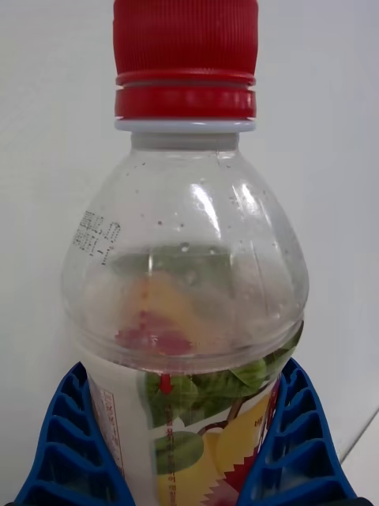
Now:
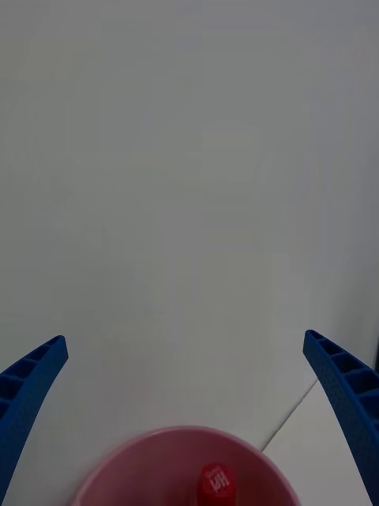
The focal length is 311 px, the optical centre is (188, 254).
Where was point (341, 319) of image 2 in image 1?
out of view
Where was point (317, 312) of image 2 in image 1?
out of view
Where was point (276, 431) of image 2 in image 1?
[342, 458]
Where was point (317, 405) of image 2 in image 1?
out of view
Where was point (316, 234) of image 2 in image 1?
out of view
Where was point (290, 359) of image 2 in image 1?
[361, 380]
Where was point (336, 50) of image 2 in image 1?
out of view
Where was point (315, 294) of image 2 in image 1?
out of view
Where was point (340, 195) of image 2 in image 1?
out of view
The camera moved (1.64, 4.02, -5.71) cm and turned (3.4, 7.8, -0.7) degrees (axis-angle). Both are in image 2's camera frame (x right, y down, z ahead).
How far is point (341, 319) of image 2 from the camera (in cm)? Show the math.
In image 1: out of view, so can't triangulate
Depth by eye ≈ 72.4 cm
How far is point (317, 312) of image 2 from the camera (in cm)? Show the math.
In image 1: out of view, so can't triangulate
Depth by eye ≈ 60.8 cm
